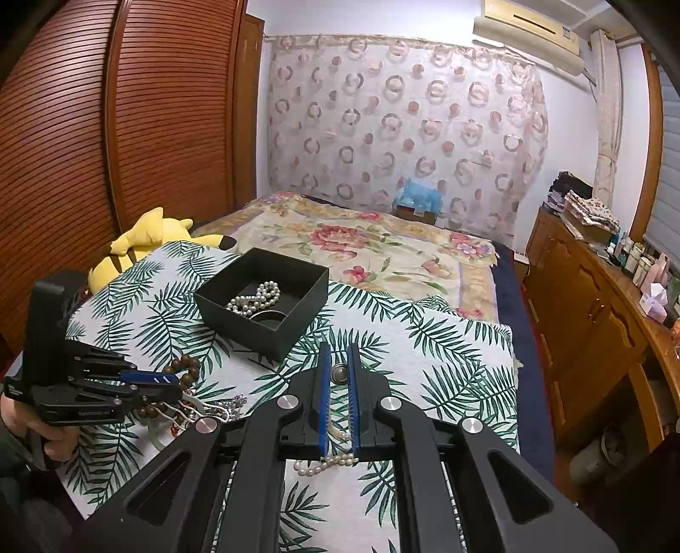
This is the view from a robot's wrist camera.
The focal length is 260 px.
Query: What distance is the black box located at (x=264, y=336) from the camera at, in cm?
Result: 26.3 cm
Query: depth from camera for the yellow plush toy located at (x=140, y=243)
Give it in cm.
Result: 62.1 cm
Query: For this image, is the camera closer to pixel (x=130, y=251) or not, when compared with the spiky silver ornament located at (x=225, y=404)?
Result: no
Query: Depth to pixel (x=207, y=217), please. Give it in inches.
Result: 48.4 in
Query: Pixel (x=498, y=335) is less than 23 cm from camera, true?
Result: no
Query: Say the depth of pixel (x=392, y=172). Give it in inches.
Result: 74.8 in
